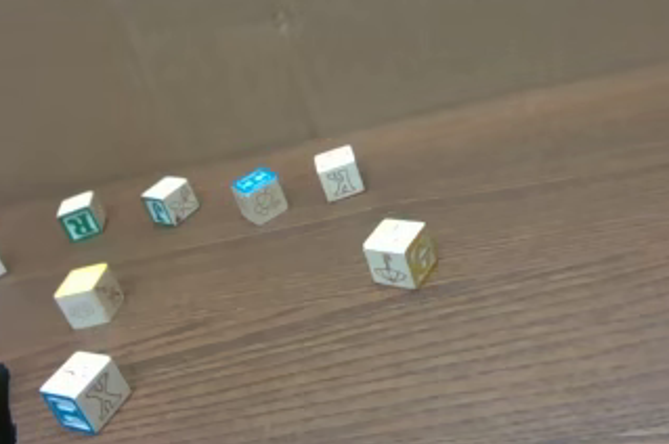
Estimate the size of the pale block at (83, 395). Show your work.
Real size ~ 4.4 cm
Opposite edges: (58, 420), (115, 364)
Size in the image = sqrt((115 - 58)**2 + (420 - 364)**2) = 80 px
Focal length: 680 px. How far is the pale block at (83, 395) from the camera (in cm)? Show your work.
Distance from the camera = focal length * real size / size in the image = 680 * 4.4 / 80 = 37.4 cm
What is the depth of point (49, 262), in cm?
58.5
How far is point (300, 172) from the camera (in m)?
0.602
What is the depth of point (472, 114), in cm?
60.3
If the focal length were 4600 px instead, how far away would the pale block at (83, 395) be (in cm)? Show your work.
Distance from the camera = focal length * real size / size in the image = 4600 * 4.4 / 80 = 253.0 cm
